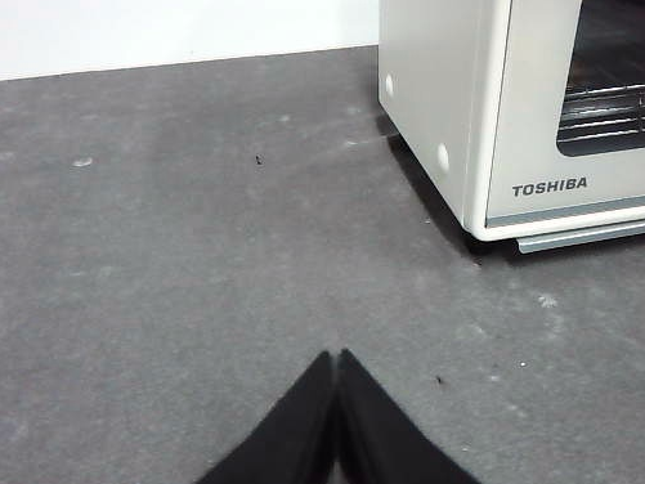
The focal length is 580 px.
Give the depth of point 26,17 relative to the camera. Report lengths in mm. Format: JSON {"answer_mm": 643}
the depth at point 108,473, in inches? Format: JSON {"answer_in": 9.7}
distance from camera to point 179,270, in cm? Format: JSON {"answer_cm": 35.7}
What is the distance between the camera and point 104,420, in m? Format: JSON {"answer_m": 0.268}
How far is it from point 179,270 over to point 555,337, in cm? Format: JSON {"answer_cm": 21.5}
